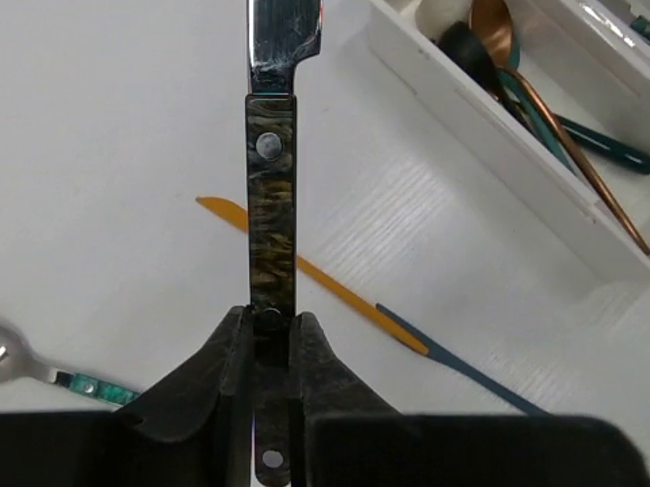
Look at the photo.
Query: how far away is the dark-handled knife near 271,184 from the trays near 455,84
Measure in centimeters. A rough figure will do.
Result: Just about 25 centimetres.
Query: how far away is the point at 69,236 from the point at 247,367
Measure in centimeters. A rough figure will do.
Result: Just about 30 centimetres.
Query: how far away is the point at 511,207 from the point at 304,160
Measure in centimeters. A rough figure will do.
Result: Just about 15 centimetres.
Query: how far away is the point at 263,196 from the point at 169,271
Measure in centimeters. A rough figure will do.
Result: Just about 25 centimetres.
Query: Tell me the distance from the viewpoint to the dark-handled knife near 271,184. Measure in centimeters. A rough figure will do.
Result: The depth is 12 centimetres.
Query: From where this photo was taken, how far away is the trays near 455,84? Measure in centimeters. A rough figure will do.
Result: That's 34 centimetres.
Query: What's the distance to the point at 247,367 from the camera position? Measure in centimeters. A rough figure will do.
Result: It's roughly 10 centimetres from the lens.
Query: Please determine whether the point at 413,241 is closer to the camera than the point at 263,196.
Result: No
